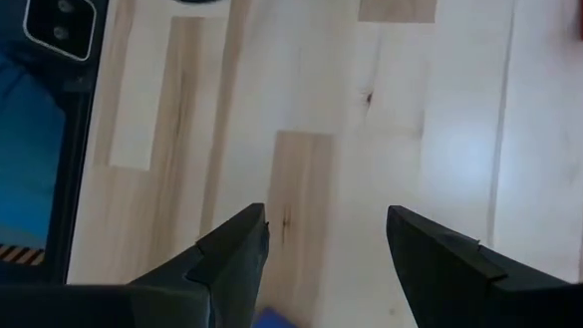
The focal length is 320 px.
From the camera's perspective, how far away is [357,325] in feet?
0.624

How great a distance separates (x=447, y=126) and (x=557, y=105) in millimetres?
59

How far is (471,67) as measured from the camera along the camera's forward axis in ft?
0.609

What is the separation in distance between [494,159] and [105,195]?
25.4 centimetres

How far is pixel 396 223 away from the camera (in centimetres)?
9.8

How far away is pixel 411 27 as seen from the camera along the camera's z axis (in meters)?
0.194

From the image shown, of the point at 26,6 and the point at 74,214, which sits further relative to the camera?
the point at 74,214

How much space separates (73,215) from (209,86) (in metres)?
0.137

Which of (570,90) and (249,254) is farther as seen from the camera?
(570,90)

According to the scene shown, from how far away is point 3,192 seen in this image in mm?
551

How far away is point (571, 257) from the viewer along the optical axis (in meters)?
0.169

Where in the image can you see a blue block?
(277, 327)

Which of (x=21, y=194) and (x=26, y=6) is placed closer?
(x=26, y=6)

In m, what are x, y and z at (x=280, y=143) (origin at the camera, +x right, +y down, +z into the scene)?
(-0.007, -0.013, 0.207)

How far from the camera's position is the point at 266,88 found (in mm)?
211

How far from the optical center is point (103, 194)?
0.231 metres

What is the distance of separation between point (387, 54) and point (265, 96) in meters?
0.080

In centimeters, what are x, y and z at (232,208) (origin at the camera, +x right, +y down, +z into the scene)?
(-3.8, 2.9, 21.1)
